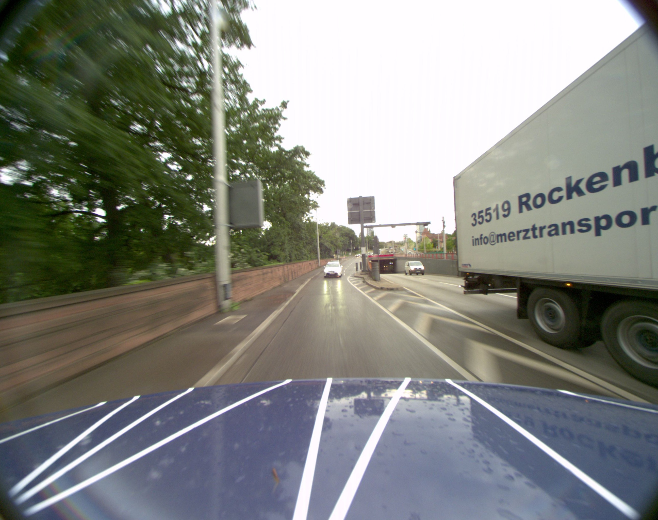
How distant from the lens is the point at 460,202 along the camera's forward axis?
6.66 m

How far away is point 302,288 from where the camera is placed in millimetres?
14376

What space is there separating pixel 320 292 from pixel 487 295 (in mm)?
8630

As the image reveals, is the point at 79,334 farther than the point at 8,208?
No

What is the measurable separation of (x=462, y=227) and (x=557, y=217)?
3089 millimetres

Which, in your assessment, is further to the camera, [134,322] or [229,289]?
[229,289]

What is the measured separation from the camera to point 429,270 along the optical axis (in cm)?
3512

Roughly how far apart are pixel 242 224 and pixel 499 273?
705cm

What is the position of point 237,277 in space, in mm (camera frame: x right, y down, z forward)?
(-3498, 577, 8702)

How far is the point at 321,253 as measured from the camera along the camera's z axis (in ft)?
177

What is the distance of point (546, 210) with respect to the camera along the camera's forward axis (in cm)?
374

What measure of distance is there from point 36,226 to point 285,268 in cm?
1222

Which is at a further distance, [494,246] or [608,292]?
[494,246]

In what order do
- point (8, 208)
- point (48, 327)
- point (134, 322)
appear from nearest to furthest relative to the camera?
point (48, 327), point (134, 322), point (8, 208)

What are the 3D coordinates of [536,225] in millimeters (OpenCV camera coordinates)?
(3552, -640, 3983)

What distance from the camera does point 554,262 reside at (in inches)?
145

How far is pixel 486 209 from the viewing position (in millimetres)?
5422

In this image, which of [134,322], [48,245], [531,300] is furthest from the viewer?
[48,245]

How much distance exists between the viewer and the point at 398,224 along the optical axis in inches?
970

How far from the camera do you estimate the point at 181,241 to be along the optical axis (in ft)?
43.7

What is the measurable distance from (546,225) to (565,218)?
0.34 metres

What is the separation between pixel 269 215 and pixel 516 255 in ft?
85.8

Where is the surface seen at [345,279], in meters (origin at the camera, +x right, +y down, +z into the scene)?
(1.34, 1.54, 20.53)
